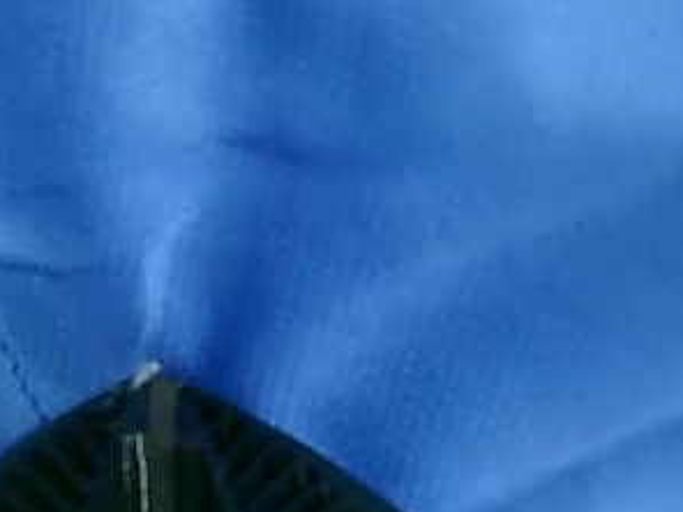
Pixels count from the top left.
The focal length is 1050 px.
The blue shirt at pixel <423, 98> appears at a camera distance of 12.4 cm.
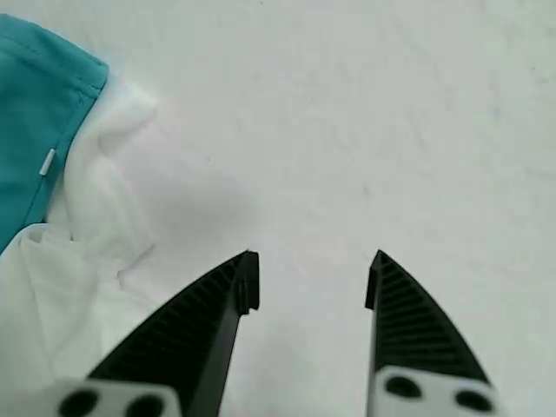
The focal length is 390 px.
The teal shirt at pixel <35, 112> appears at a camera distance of 18.5 cm.
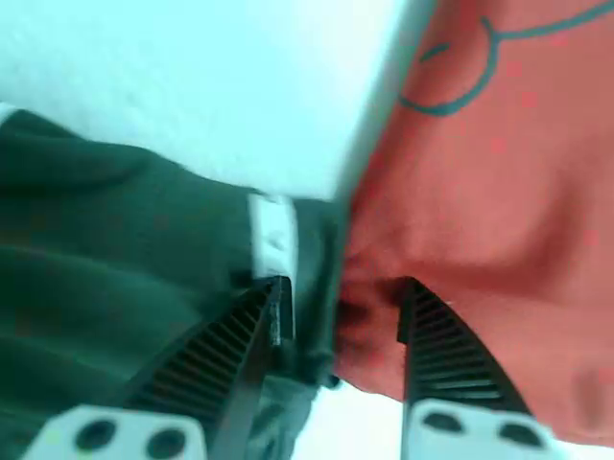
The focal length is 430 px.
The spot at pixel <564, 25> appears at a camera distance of 10.4 cm.
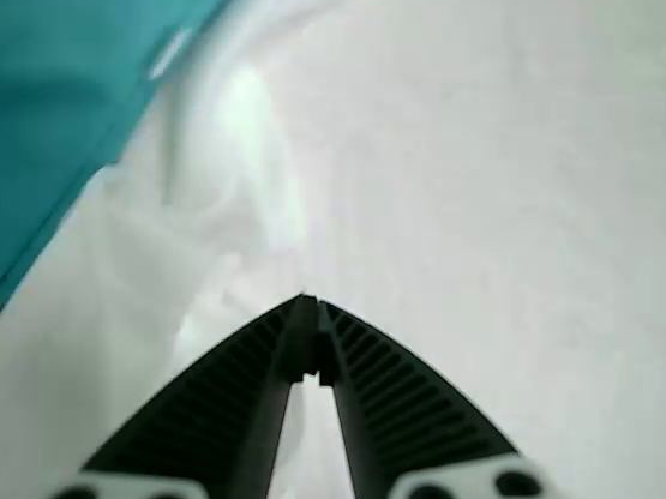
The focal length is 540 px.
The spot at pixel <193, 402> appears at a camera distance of 9.6 cm.
